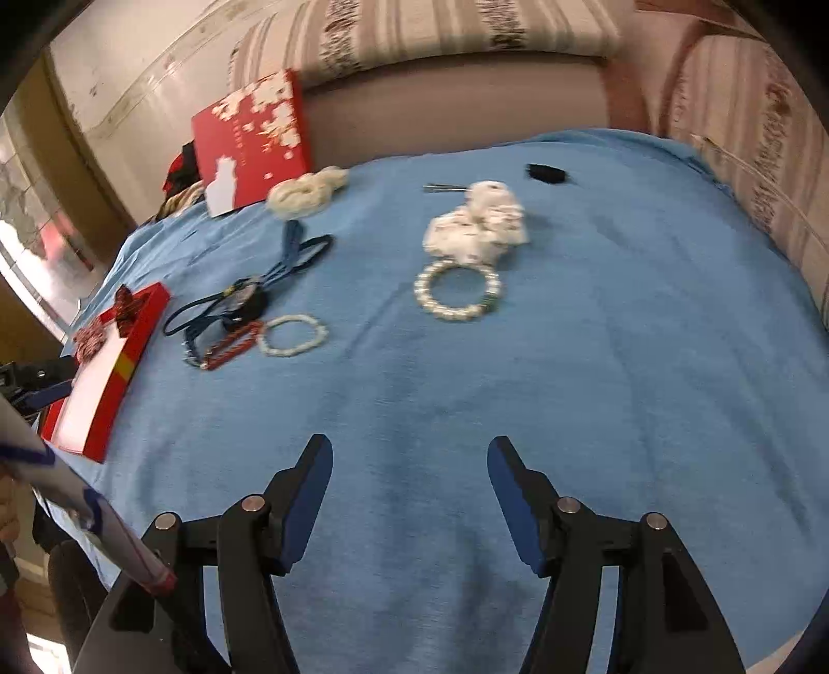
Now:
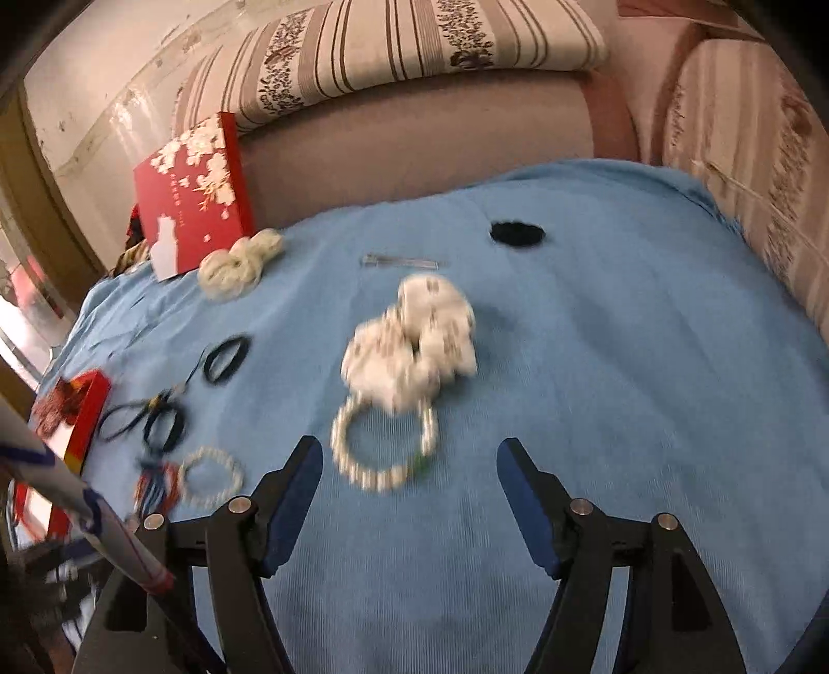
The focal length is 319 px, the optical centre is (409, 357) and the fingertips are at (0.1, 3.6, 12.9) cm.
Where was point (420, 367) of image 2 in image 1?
[486, 238]
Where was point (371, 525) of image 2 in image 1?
[453, 344]
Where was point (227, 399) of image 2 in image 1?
[311, 280]
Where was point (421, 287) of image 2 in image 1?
[485, 188]
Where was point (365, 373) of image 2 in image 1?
[446, 240]
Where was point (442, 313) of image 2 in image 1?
[502, 205]
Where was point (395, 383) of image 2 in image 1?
[469, 245]
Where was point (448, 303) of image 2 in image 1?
[506, 199]
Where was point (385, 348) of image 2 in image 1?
[460, 225]
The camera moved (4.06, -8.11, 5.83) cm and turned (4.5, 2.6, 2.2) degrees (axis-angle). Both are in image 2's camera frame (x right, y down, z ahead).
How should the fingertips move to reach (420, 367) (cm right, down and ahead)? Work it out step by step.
Match in image 1: (486, 238)
Lens distortion: too large to triangulate
Depth by eye ≈ 17.4 cm
Right of the camera = (x - centre x) × depth / focal length = (420 - 409) × 17.4 / 319 = 0.6 cm
Down from the camera = (y - centre y) × depth / focal length = (367 - 357) × 17.4 / 319 = 0.5 cm
Offset = (right, down, depth) - fingertips = (0.6, 0.5, 17.4) - (0.1, 3.6, 12.9) = (0.5, -3.1, 4.5) cm
Would closing now pinch that exact spot? no
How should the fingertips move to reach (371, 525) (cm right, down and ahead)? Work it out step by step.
Match in image 1: (453, 344)
Lens distortion: too large to triangulate
Depth by eye ≈ 15.1 cm
Right of the camera ≈ -2.0 cm
Down from the camera ≈ 8.9 cm
Offset = (right, down, depth) - fingertips = (-2.0, 8.9, 15.1) - (0.1, 3.6, 12.9) = (-2.1, 5.3, 2.2) cm
Would closing now pinch that exact spot? no
